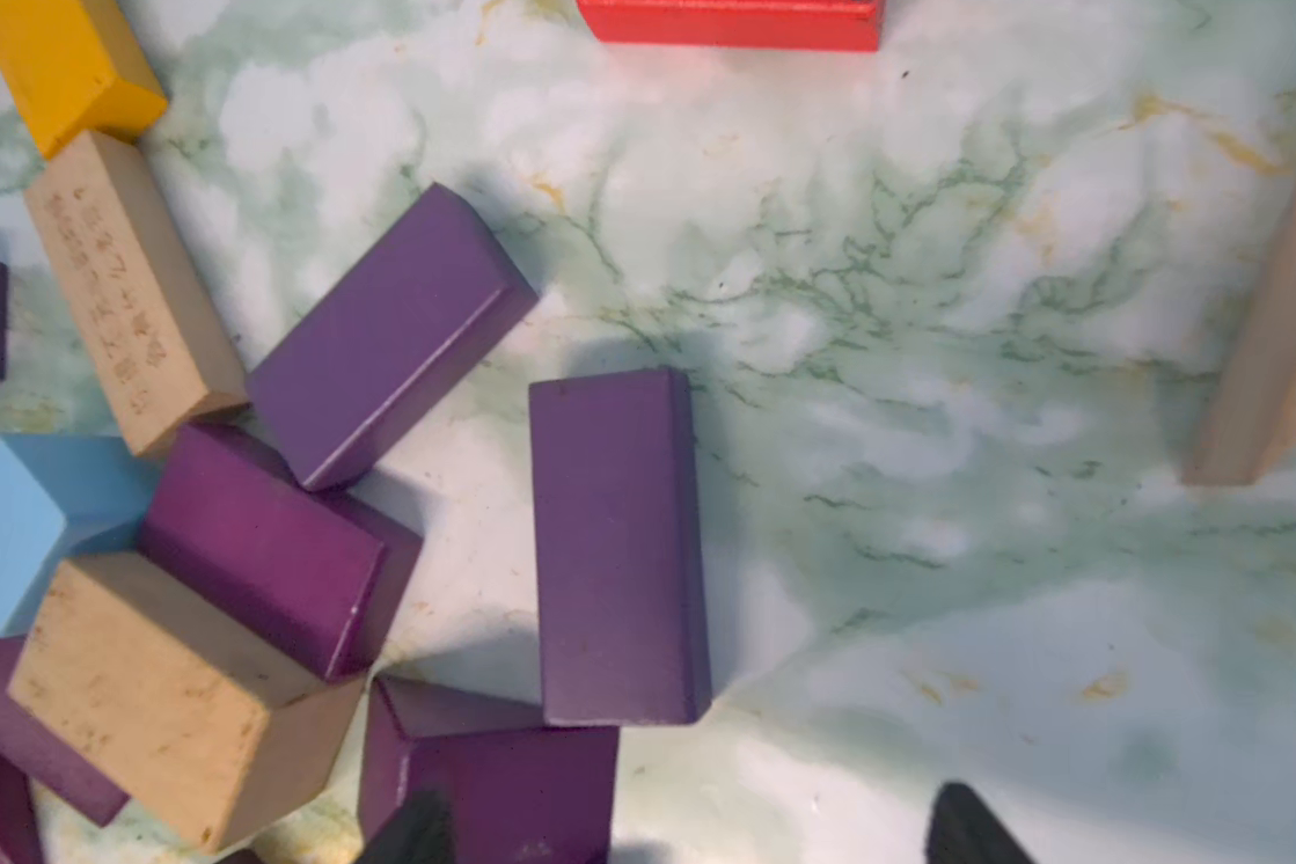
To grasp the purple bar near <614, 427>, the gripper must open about 3.1 centimeters.
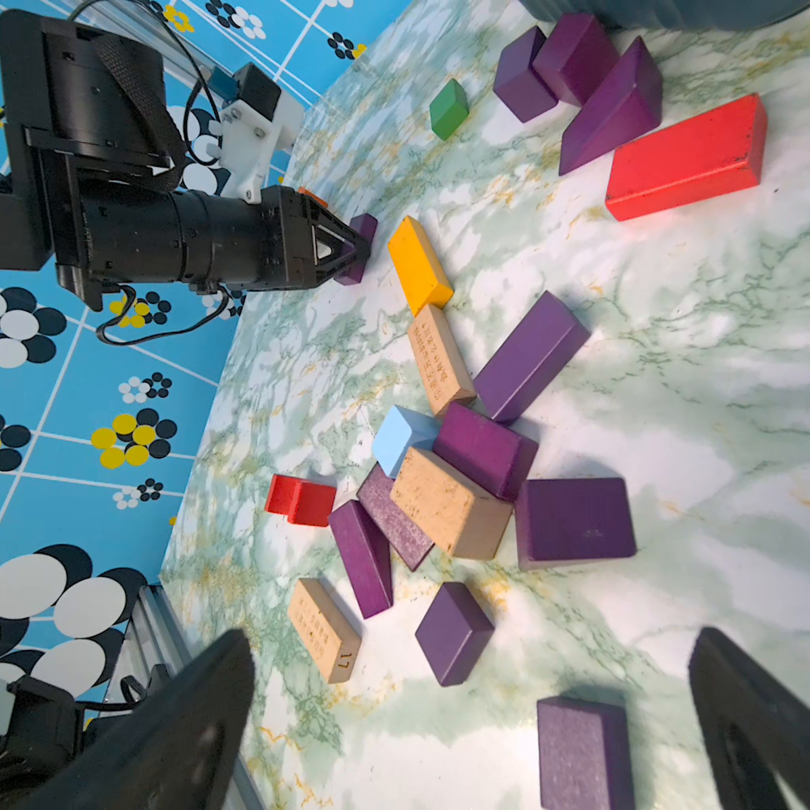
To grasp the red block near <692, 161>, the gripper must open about 3.3 centimeters.
